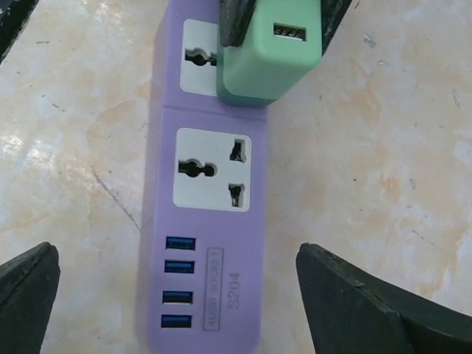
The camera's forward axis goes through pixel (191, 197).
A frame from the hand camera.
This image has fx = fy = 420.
camera frame is x right, y down, z forward. where is the green plug, in centimeters?

(2.4, -4.5, 14.6)

Give the purple socket strip's coordinates in the camera frame, in centimeters, with axes x right, y down, z forward.

(0.5, 0.6, 17.6)

